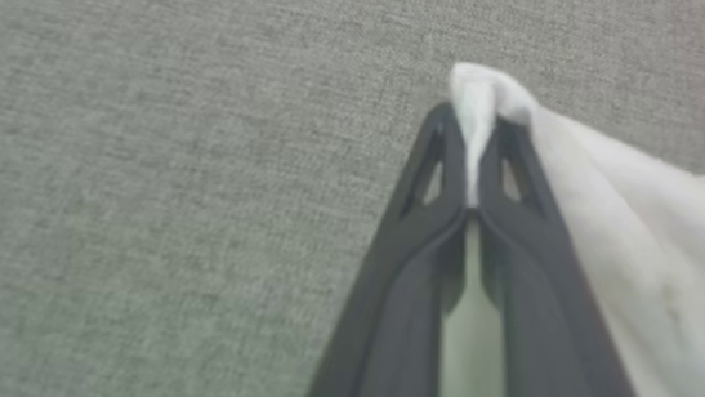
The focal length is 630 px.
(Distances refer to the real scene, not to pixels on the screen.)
Input: How distant is point (239, 379) from point (692, 14)?
Output: 13.2 cm or so.
Input: Can you measure point (413, 50) to point (132, 80)?
Output: About 6.0 cm, straight-line.
Input: Distance between point (30, 351) and point (273, 59) please
Output: Roughly 6.9 cm in a straight line.
Input: Range to point (239, 379)?
Output: Around 12.1 cm.
Input: Give the depth of point (413, 50) relative to the camera.
Output: Estimated at 14.3 cm.
Input: What's the depth to point (132, 80)?
Output: It's about 14.4 cm away.
